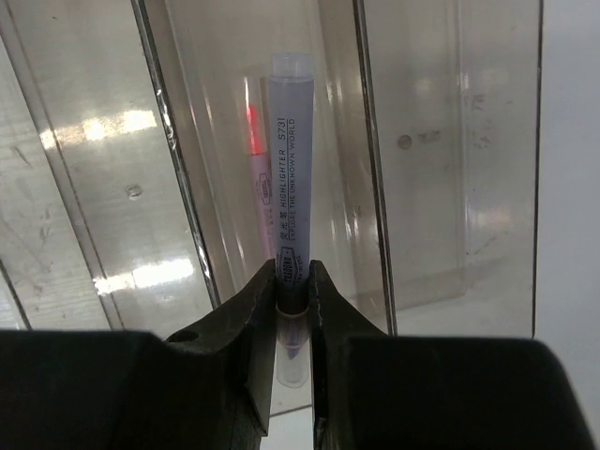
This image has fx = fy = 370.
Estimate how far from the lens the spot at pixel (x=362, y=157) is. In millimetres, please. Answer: 217 millimetres
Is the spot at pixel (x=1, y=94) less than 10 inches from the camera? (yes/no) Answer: yes
